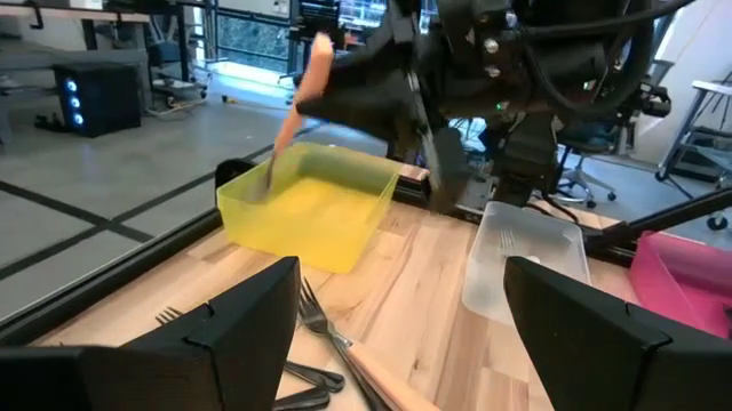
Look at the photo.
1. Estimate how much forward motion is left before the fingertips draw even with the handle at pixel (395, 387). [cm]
13.9 cm
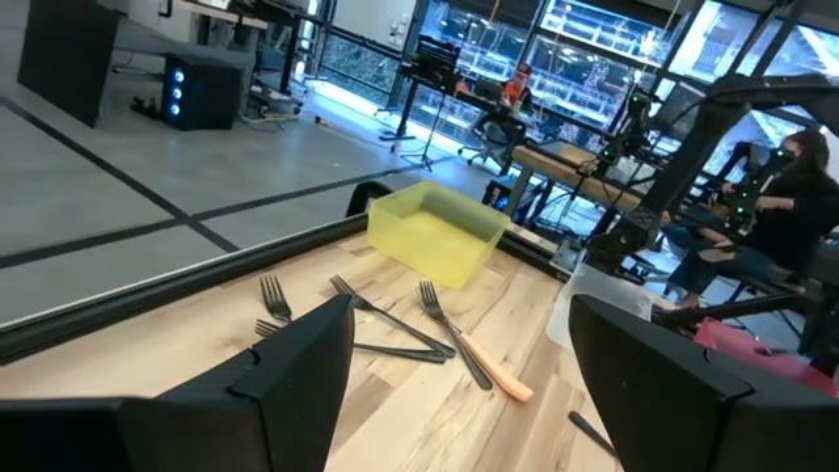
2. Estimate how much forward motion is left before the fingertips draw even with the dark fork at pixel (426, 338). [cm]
33.7 cm
